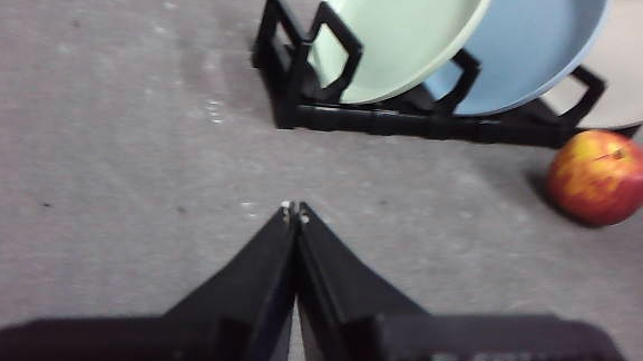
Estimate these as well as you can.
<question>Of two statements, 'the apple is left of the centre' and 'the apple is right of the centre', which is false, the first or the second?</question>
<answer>the first</answer>
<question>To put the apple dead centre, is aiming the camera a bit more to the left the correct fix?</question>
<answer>no</answer>
